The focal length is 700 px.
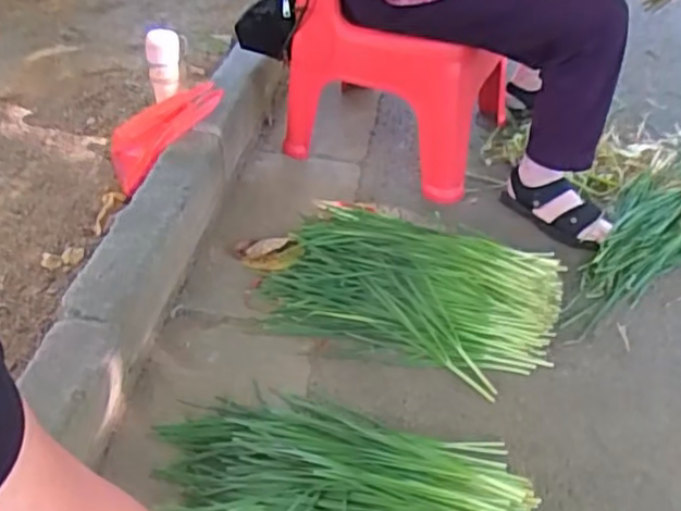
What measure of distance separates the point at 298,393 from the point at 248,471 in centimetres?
17.2

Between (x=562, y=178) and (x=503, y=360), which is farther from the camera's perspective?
(x=562, y=178)

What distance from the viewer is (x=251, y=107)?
154.6cm

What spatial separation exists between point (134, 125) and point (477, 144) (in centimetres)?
74.9

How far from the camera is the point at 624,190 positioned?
4.584 feet

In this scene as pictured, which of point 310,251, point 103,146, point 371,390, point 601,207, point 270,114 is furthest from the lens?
point 270,114

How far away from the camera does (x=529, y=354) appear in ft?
3.585

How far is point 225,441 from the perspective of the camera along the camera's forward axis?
3.149 ft

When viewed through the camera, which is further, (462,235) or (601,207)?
(601,207)

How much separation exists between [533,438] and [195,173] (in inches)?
28.97

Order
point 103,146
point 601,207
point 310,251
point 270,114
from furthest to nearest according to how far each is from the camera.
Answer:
point 270,114, point 103,146, point 601,207, point 310,251

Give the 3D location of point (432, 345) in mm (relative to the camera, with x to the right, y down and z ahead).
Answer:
(145, 141, 1106)

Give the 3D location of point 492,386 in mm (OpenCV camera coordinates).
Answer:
(228, 197, 1056)

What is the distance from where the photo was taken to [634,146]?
5.057 feet

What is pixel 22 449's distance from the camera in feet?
0.917

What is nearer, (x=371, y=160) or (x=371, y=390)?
(x=371, y=390)

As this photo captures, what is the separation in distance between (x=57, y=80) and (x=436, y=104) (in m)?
1.022

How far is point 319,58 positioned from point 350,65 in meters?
0.066

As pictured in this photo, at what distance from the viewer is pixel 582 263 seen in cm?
125.0

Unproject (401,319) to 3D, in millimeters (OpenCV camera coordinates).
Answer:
(99, 102, 1129)

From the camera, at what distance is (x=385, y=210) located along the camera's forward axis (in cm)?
136.1

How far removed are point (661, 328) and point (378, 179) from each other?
0.623m

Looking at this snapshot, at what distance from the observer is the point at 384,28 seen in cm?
131.7
